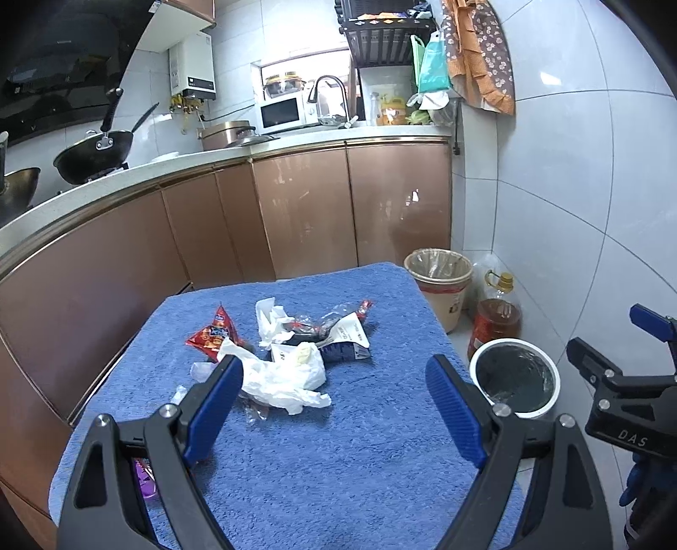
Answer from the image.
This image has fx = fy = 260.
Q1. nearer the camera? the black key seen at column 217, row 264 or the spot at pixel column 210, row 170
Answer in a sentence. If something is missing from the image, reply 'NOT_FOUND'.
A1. NOT_FOUND

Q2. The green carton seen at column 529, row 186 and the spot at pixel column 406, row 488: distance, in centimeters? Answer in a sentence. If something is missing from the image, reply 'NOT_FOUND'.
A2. NOT_FOUND

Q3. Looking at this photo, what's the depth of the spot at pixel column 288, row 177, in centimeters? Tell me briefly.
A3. About 110.6 centimeters from the camera.

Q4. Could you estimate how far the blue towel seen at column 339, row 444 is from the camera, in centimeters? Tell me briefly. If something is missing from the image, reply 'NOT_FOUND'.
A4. About 23.2 centimeters from the camera.

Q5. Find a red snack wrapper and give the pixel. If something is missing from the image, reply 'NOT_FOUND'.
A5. column 214, row 334

